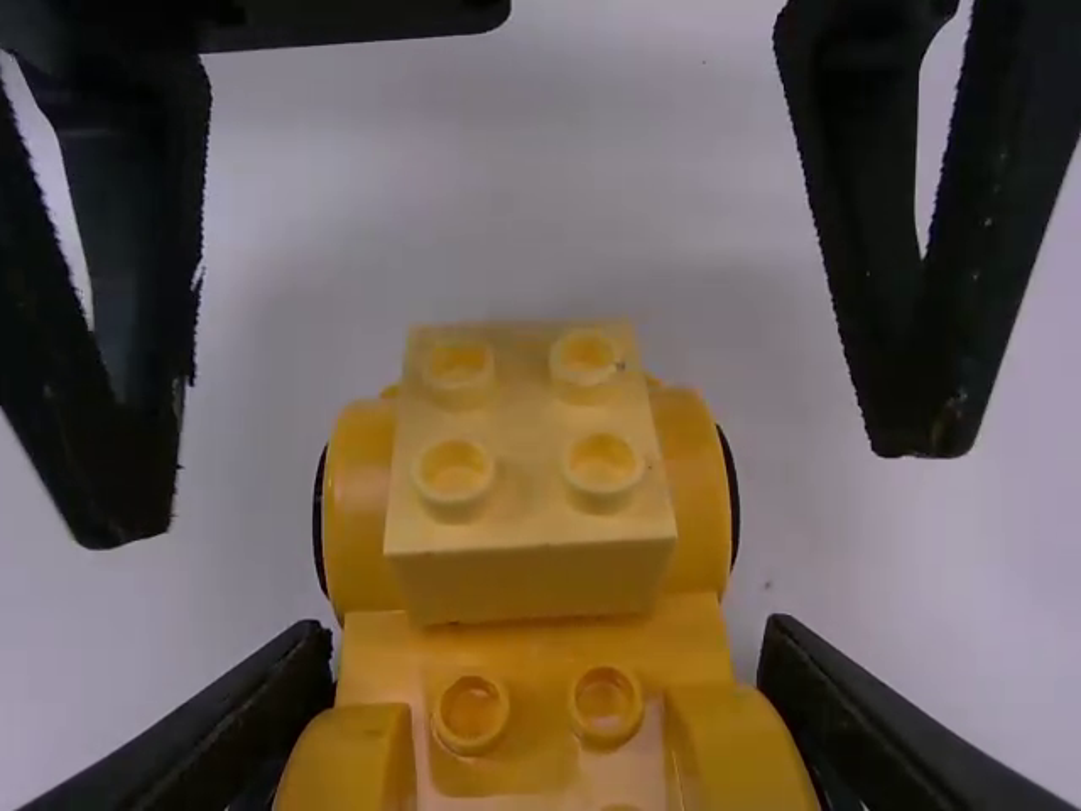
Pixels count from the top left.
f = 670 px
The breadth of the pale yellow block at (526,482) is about 3.2 centimetres.
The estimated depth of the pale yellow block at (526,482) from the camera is 7.6 centimetres.
